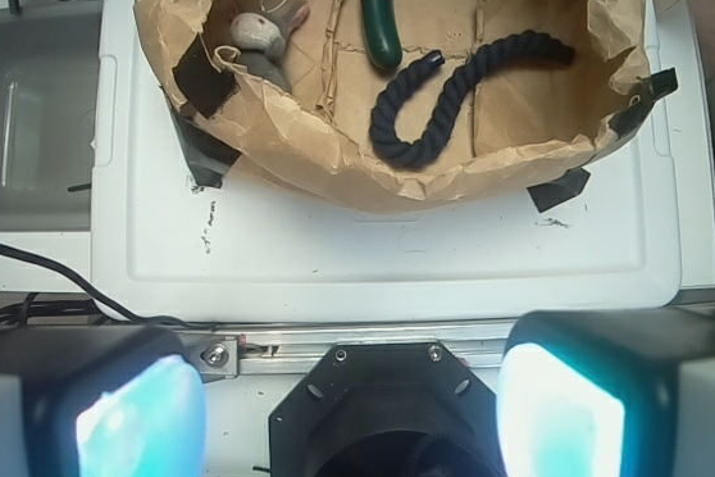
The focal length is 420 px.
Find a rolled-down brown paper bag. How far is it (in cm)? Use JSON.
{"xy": [328, 166], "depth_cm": 16.8}
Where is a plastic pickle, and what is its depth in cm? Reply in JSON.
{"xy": [381, 16], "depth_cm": 27.9}
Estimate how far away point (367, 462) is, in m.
0.20
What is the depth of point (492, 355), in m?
0.27
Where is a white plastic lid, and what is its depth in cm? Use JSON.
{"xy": [368, 248], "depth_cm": 28.4}
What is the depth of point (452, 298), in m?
0.28
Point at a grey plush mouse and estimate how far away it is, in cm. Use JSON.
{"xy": [262, 35], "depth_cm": 25.6}
